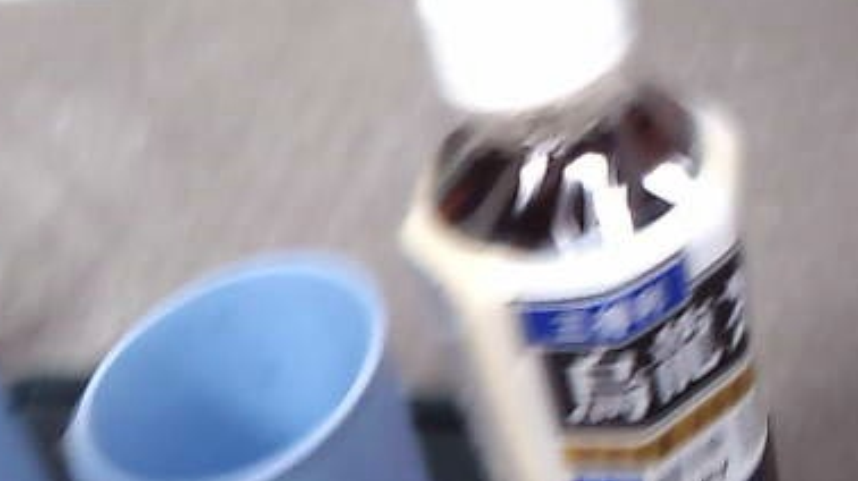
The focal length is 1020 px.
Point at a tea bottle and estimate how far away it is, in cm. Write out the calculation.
Pixel: (620, 361)
Opposite edges: (459, 361), (749, 325)
Apparent size = √((749 - 459)² + (361 - 325)²) = 292 px
Real size ≈ 5.4 cm
Distance = focal length · real size / apparent size = 1020 · 5.4 / 292 = 18.9 cm
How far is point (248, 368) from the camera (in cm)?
30.4
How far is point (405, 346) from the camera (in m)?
0.419
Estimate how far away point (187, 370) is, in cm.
29.6
